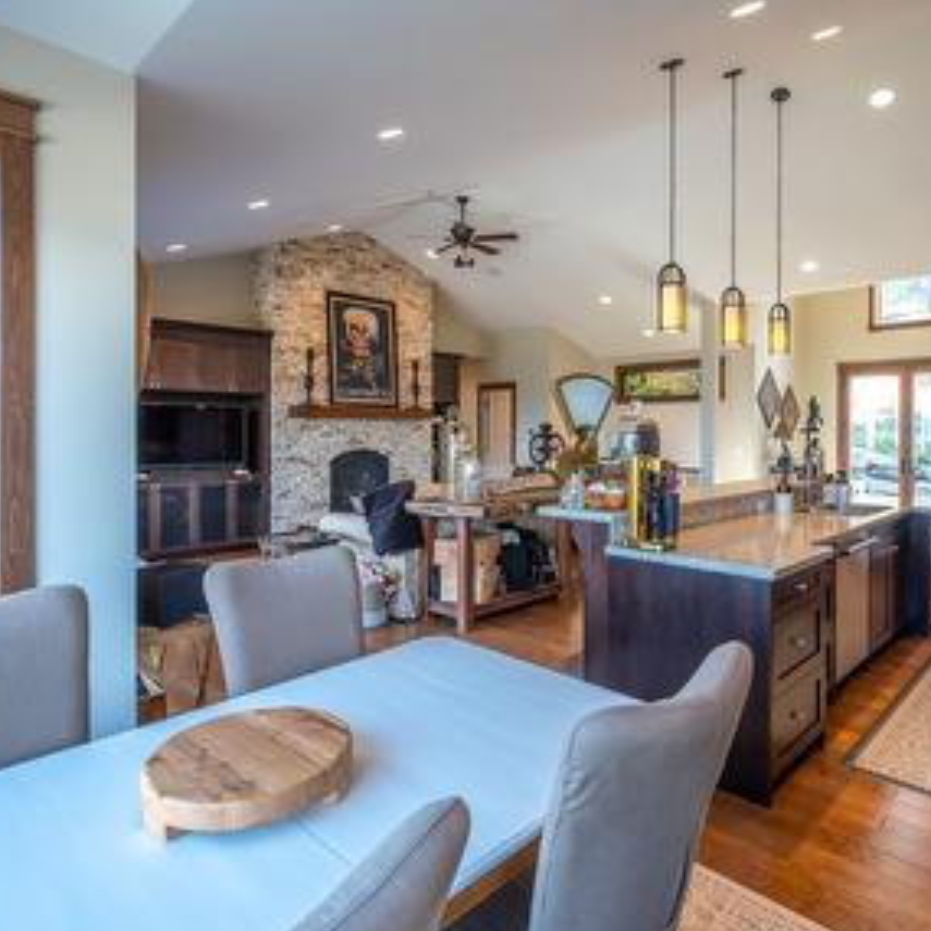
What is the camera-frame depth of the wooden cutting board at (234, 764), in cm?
116.7
